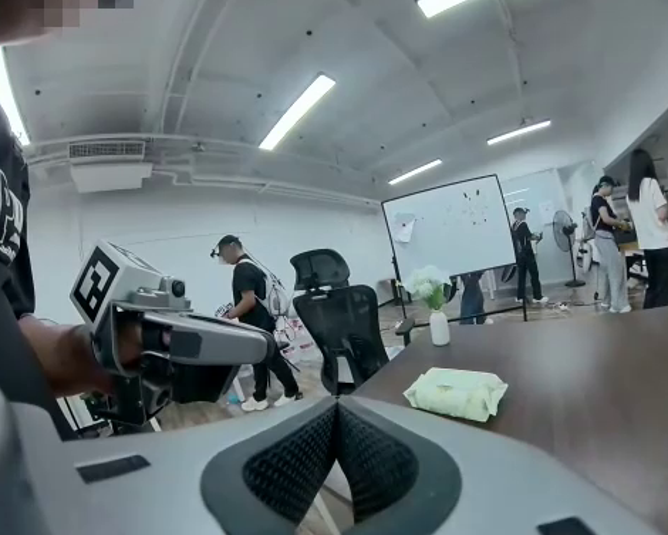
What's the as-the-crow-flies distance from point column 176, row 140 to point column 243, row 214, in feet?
5 feet.
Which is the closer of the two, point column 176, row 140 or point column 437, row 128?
Point column 176, row 140.
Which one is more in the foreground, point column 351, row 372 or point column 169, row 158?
Point column 351, row 372.
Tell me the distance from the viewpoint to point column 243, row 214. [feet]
12 feet.
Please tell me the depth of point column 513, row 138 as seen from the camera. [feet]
12 feet.
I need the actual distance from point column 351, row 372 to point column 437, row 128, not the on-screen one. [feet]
17 feet.
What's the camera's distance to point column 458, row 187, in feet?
6 feet.
